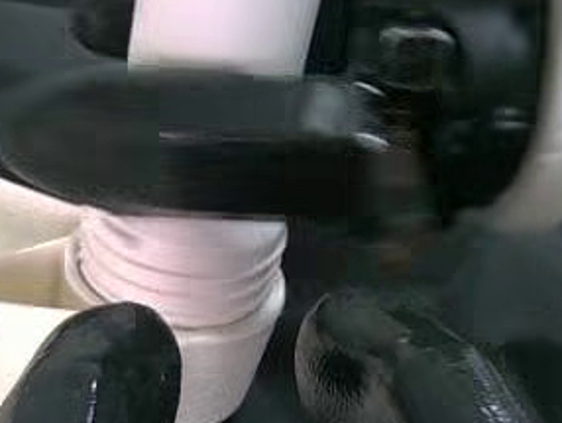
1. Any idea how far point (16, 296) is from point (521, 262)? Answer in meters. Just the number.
0.212
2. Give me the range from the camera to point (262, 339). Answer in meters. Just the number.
0.188
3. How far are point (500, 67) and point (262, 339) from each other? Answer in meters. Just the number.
0.080
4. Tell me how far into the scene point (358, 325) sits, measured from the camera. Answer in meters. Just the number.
0.087
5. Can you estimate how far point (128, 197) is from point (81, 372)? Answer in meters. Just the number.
0.069
